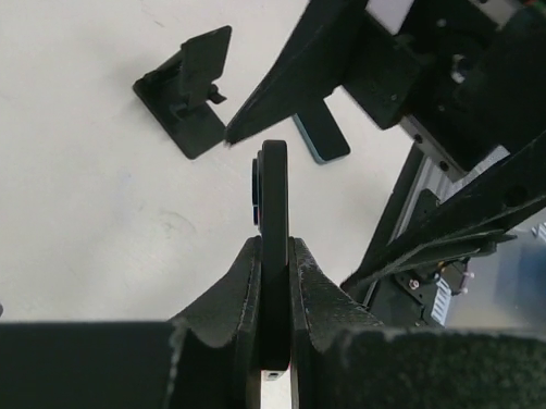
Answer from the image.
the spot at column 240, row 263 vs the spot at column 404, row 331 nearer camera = spot at column 404, row 331
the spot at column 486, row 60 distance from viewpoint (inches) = 6.7
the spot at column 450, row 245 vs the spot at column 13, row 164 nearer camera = spot at column 450, row 245
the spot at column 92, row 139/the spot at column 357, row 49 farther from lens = spot at column 92, row 139
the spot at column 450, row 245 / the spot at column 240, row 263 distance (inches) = 5.3
